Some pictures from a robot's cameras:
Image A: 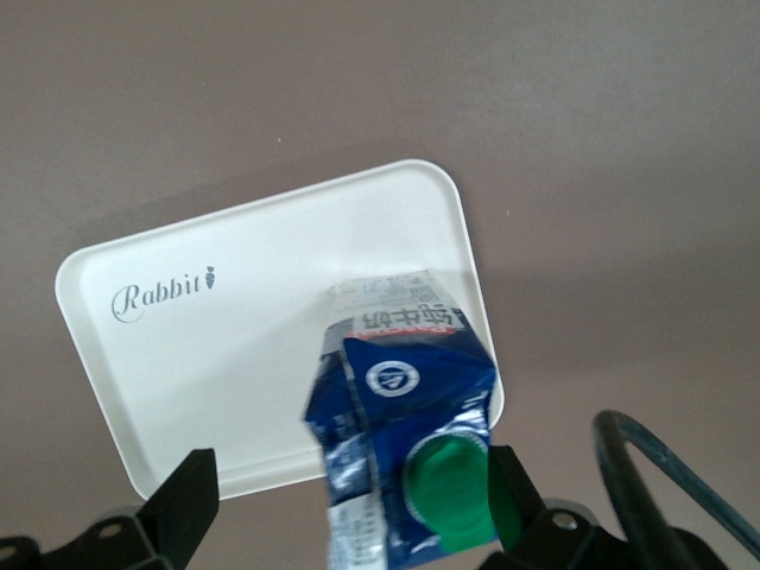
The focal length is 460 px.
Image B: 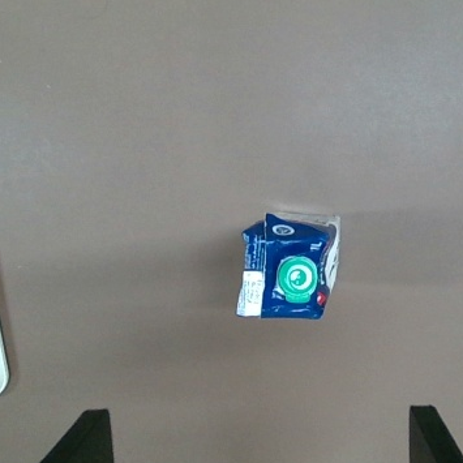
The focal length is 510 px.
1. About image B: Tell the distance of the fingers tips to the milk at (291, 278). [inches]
9.4 in
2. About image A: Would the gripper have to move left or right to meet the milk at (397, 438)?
right
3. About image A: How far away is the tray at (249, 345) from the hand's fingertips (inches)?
8.3 in
